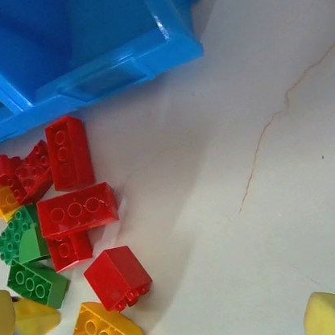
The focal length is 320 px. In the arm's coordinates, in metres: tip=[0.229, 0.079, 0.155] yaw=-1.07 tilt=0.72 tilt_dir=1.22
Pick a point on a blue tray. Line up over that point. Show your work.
Blue tray: pixel (89, 81)
Where the gripper would land: (264, 251)
Gap right in the picture ≈ -0.115 m
Gap up in the picture ≈ 0.126 m
Picture right, in the arm's axes = (cos(yaw), sin(yaw)) = (cos(-1.07), sin(-1.07)) = (0.480, -0.877)
Picture up, in the arm's axes = (-sin(yaw), cos(yaw)) = (0.877, 0.480)
Move = gap right · picture right + gap up · picture up = -0.115 · (0.480, -0.877) + 0.126 · (0.877, 0.480) = (0.055, 0.161) m
New position = tip + move = (0.229, 0.079) + (0.055, 0.161) = (0.284, 0.240) m
Distance to move = √(0.055² + 0.161²) = 0.170 m
Lined up already (within 0.02 m)? 0.170 ≥ 0.02, so no
